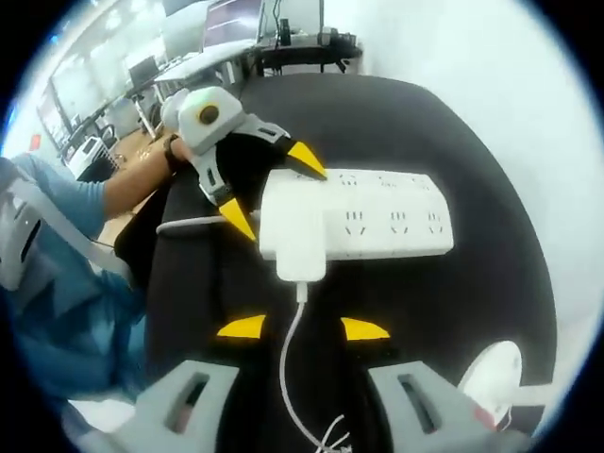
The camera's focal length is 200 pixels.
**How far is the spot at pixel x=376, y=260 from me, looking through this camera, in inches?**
7.4

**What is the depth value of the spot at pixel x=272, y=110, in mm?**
342

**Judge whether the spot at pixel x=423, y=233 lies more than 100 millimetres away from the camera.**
Yes

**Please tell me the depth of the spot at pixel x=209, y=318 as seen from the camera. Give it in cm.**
16.2

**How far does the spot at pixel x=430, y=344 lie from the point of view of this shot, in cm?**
14.1

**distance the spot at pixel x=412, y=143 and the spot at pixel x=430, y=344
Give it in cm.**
30.8

